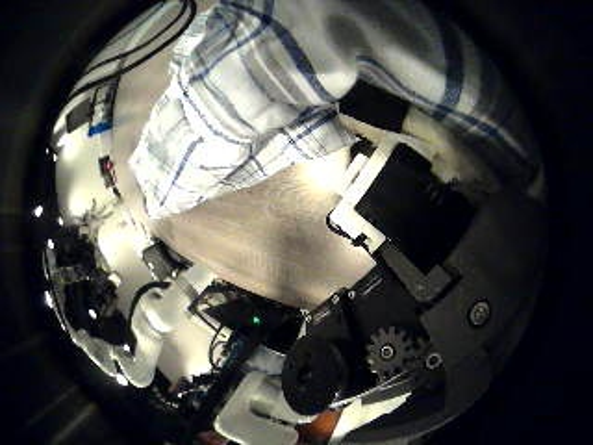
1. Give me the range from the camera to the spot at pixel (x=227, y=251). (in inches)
10 in
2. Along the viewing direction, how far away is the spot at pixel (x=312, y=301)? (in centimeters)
23 cm
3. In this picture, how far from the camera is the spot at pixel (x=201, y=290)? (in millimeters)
413 mm
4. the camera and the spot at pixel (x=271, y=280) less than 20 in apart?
yep
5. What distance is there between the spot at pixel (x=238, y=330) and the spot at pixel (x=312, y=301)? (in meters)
0.35 m
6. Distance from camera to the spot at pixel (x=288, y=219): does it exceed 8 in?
nope
